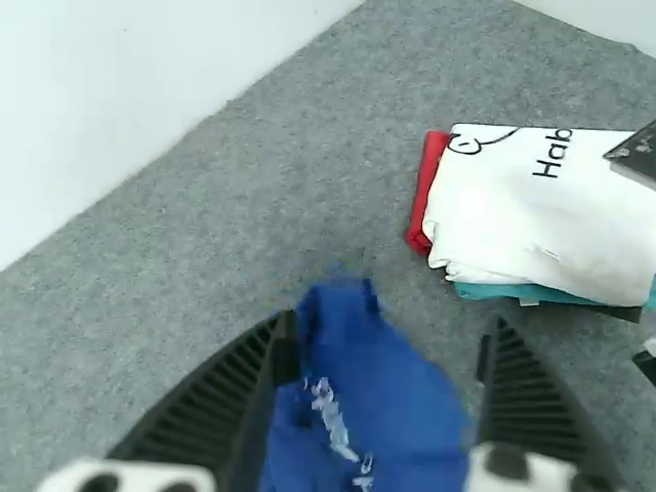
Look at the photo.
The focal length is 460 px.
How far from the camera would you say the point at (526, 440) is?
Answer:
about 8.3 centimetres
The point at (69, 158): less than 60 centimetres from camera? Write 1 for yes and 0 for no.
Answer:
1
What's the depth of the point at (631, 386) in this frame?
Answer:
about 35.0 centimetres
